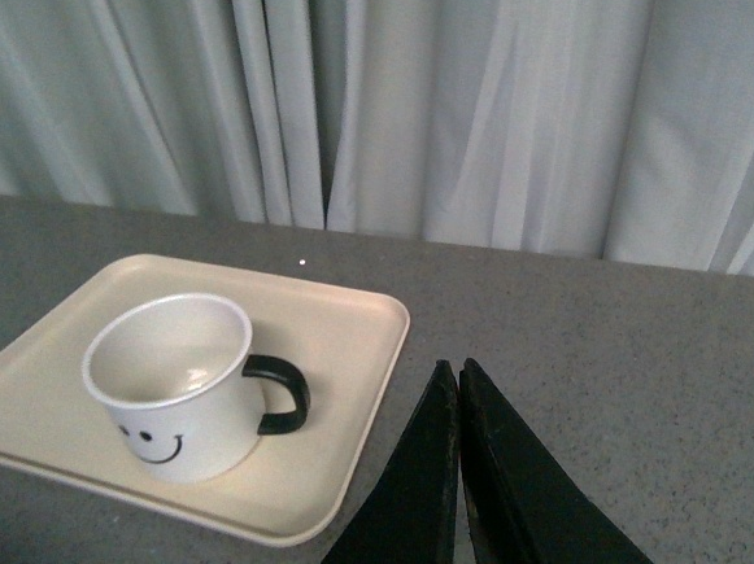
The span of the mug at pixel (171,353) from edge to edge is 8.9 cm.
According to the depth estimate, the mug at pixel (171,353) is 36.2 cm from the camera.
